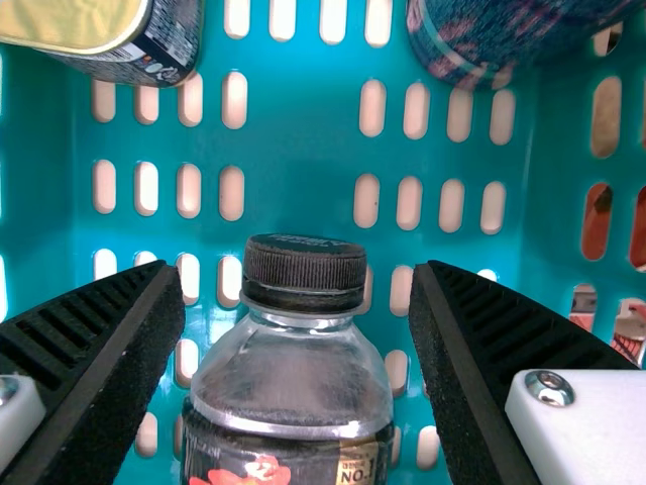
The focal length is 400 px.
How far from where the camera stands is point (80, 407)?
0.222 feet

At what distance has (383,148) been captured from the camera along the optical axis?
0.163 meters

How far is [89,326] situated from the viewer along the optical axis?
0.293ft

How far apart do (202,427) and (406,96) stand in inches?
5.48

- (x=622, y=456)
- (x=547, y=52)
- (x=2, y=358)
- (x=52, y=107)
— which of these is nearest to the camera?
(x=622, y=456)

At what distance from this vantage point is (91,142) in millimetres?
161

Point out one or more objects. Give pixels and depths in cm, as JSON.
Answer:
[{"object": "coffee bottle", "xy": [290, 384], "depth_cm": 10.9}]

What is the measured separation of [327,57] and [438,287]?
0.104 m

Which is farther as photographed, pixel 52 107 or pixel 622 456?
pixel 52 107

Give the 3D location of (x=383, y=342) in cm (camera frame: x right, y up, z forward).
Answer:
(2.6, -4.6, 17.3)

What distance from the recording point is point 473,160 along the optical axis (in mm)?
164

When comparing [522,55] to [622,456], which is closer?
[622,456]

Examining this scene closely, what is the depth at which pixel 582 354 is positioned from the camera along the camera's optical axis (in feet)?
0.254

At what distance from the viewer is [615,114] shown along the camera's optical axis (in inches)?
4.89

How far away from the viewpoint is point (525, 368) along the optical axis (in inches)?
3.04

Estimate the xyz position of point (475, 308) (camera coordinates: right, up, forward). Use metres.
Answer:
(0.038, -0.018, 0.097)

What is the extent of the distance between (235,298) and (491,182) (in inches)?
4.69

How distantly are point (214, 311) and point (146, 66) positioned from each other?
0.323 feet
